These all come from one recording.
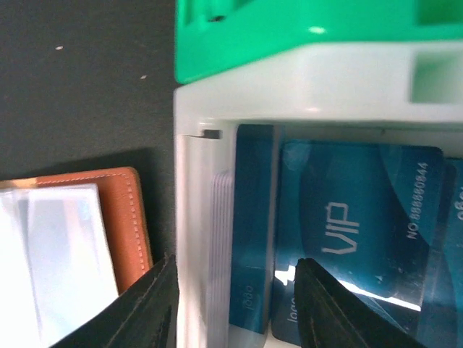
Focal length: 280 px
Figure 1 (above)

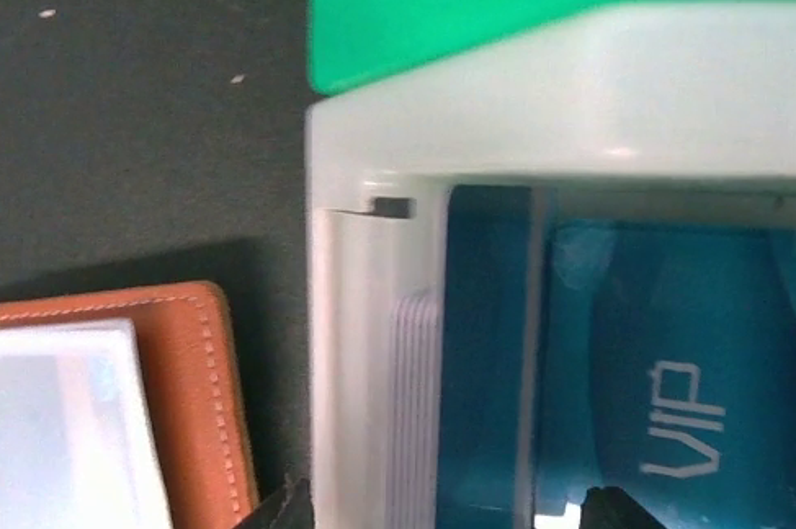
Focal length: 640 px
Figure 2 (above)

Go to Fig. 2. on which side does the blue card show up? Right
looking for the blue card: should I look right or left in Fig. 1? Right
